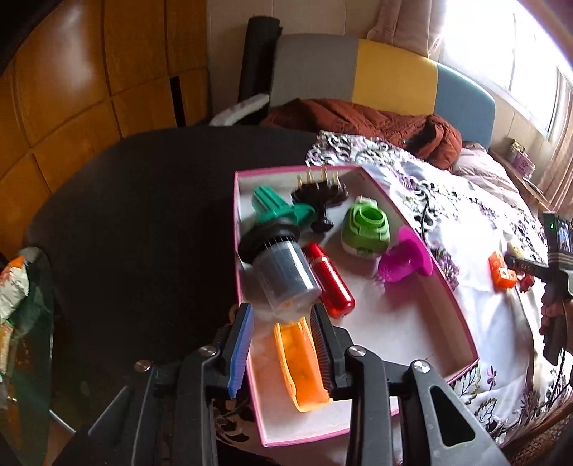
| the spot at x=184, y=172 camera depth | 345 mm |
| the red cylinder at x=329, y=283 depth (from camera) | 179 mm |
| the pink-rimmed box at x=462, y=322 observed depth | 142 mm |
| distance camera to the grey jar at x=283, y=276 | 165 mm |
